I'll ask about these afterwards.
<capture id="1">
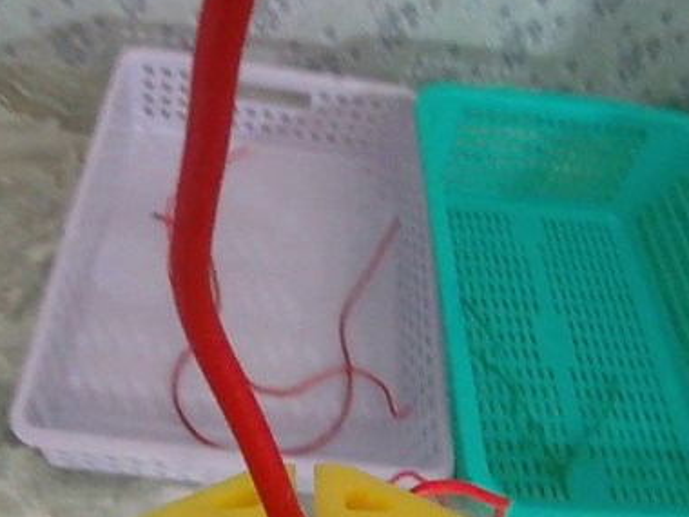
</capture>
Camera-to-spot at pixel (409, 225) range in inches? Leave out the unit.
22.2
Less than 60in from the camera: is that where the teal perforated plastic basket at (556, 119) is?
yes
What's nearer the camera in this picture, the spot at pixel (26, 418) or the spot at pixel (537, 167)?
spot at pixel (26, 418)
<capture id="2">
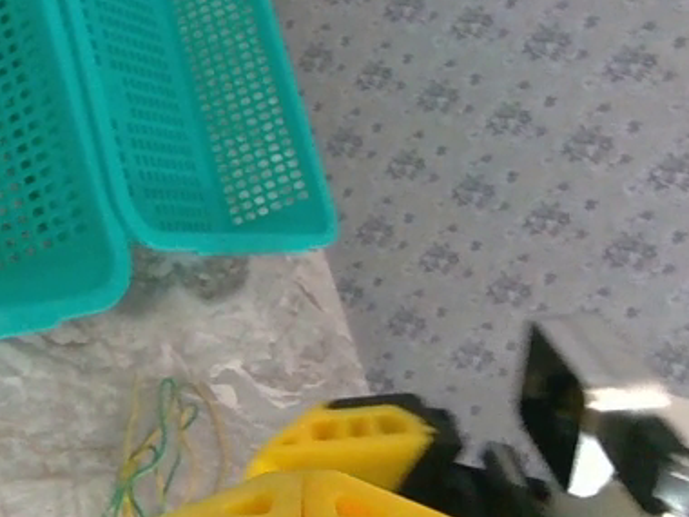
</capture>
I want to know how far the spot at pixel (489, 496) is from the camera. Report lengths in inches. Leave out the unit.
10.1
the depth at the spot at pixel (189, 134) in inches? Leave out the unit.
26.4
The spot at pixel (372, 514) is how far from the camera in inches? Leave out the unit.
3.1
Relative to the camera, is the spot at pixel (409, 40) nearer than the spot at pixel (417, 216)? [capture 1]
no
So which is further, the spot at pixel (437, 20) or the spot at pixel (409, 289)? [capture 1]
spot at pixel (437, 20)
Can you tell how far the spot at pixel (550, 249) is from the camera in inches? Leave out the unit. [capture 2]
30.3
